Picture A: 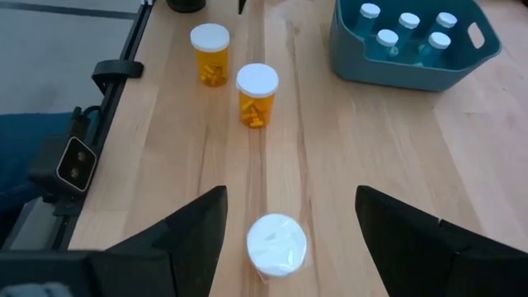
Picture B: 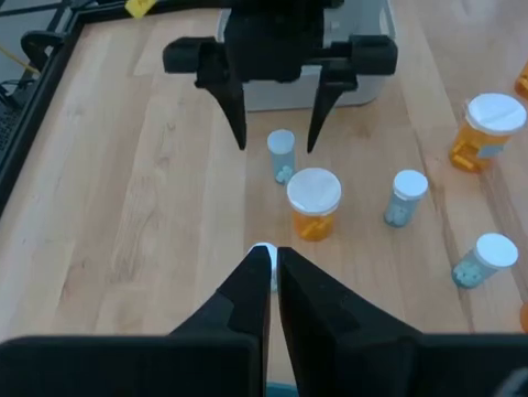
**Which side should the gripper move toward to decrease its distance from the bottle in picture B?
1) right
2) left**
1

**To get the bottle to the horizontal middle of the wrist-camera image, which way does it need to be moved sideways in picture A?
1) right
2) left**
2

